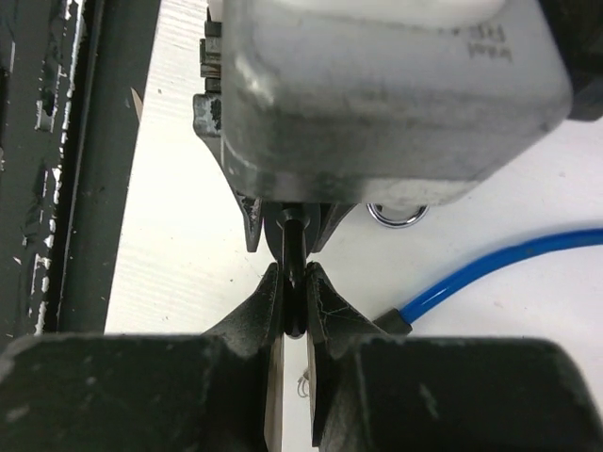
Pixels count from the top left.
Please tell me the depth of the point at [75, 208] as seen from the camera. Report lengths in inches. ~10.7 inches.
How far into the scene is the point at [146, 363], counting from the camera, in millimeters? ~33 millimeters.
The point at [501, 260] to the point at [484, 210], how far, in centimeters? ~3.6 centimeters.
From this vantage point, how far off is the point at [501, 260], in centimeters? ~24.9 centimeters.
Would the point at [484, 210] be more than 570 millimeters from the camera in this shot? Nope.
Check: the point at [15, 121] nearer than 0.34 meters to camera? Yep.
